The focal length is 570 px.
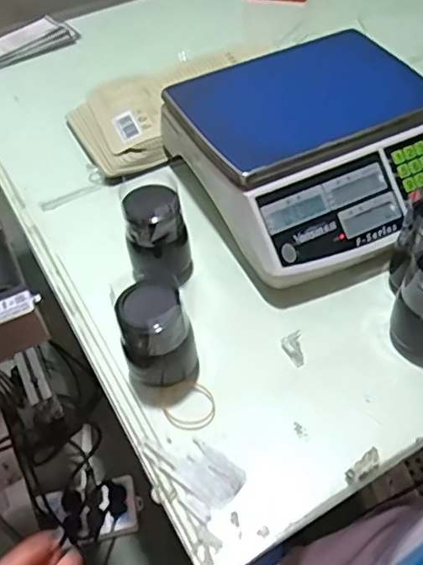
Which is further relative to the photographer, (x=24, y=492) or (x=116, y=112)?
(x=24, y=492)

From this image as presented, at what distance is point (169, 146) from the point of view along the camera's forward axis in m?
0.757

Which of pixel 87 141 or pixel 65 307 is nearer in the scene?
pixel 65 307

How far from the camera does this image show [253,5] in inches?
44.42

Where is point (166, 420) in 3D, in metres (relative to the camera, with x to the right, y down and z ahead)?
(-0.041, 0.127, 0.534)

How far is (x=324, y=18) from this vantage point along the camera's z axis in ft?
4.979

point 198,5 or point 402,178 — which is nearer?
point 402,178

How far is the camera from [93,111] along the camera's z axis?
33.77 inches

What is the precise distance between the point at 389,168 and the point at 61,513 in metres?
0.846

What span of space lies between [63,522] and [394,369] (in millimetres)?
730

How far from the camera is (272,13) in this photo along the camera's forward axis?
3.639 ft

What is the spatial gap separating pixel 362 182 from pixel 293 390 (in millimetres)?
239

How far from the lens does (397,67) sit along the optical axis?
68.0 cm

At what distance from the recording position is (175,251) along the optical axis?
2.047 ft

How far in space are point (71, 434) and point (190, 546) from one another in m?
0.709

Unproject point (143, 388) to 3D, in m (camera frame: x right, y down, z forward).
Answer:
(-0.065, 0.102, 0.557)

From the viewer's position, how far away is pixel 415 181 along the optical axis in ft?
2.049

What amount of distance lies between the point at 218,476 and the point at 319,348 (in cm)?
19.9

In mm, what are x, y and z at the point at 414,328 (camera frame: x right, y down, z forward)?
(192, 44, 539)

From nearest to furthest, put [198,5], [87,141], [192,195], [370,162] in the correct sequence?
[370,162], [192,195], [87,141], [198,5]

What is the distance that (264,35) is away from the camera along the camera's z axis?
45.57 inches

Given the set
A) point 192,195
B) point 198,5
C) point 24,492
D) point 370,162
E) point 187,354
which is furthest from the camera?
point 198,5

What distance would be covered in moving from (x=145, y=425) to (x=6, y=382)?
0.667 metres
